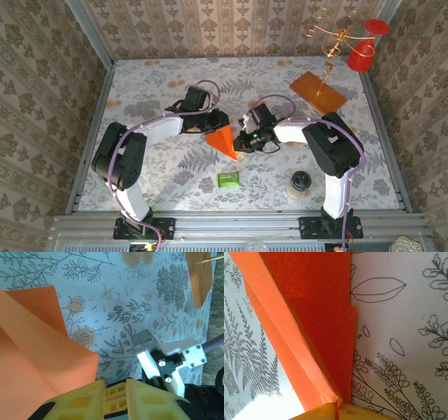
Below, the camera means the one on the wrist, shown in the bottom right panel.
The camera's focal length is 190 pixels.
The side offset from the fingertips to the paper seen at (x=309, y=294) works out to 1 centimeter left.
